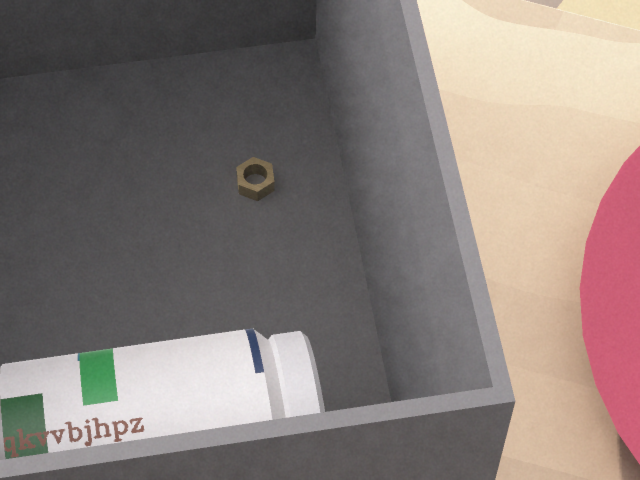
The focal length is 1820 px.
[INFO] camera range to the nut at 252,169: 814 millimeters
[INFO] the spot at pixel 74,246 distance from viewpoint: 797 millimeters
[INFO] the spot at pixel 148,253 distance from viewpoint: 796 millimeters
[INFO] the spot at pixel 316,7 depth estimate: 835 millimeters
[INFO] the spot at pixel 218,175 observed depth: 817 millimeters
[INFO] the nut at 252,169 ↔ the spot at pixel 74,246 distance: 86 millimeters
